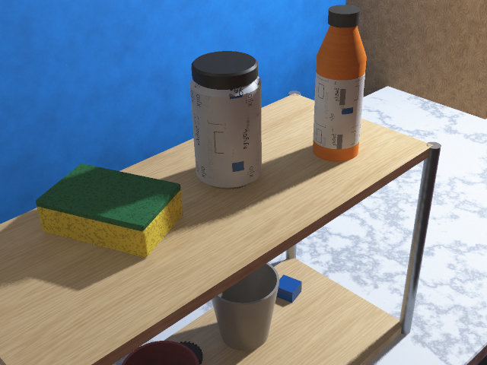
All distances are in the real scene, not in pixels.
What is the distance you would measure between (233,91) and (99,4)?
1.980 ft

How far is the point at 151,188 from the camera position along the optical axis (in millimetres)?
548

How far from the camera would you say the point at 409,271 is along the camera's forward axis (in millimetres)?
763

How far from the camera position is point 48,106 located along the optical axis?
3.499 ft

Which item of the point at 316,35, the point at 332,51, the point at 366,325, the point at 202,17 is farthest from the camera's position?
the point at 316,35

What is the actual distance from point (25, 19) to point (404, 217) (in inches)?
27.26

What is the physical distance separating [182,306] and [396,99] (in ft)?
3.544

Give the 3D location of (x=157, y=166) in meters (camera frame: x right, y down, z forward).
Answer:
(-0.089, -0.016, 0.647)

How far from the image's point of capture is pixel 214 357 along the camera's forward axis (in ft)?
2.537

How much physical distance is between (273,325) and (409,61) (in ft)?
2.757

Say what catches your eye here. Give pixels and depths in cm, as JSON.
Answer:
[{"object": "jar", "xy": [227, 119], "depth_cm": 56.0}, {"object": "bottle", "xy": [339, 87], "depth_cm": 60.4}]

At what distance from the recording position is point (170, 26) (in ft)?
3.858

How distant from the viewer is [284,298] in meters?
0.856

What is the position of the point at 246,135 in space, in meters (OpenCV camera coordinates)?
(0.003, -0.043, 0.576)

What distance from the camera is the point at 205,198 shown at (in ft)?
1.952

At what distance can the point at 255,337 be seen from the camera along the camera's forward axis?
767 mm

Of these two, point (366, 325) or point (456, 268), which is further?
point (456, 268)

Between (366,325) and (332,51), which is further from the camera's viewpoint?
(366,325)
